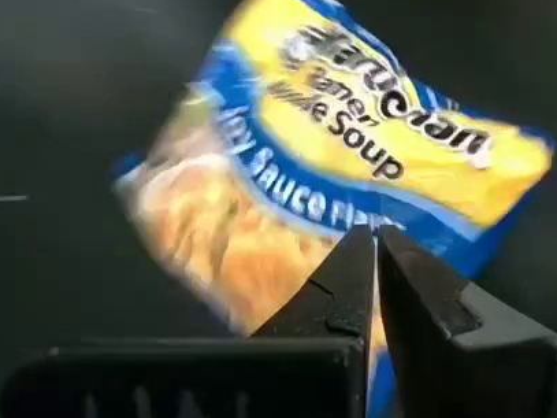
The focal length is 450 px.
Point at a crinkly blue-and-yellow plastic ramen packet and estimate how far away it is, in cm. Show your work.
Position in the image: (311, 145)
Endpoints: (232, 327), (403, 69)
Span in the image = sqrt((403 - 232)^2 + (327 - 69)^2) = 310 px
Physical span: about 12.5 cm
Depth = focal length * physical span / span in the image = 450 * 12.5 / 310 = 18.1 cm
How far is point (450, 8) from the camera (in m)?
0.185
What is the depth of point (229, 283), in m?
0.182
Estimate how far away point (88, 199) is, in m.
0.210
